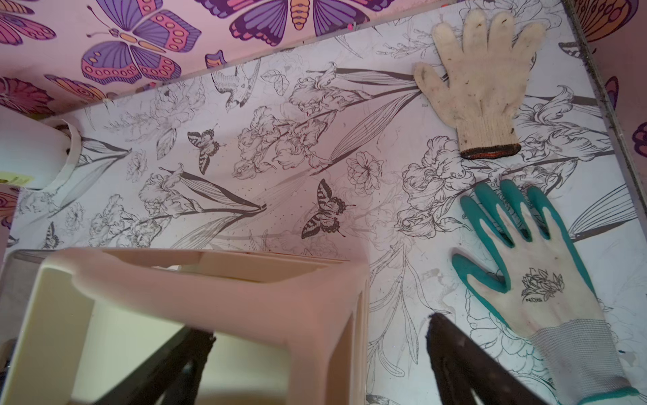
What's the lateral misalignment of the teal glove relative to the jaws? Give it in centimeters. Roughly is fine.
25 cm right
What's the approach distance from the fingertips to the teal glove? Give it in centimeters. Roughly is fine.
approximately 12 cm
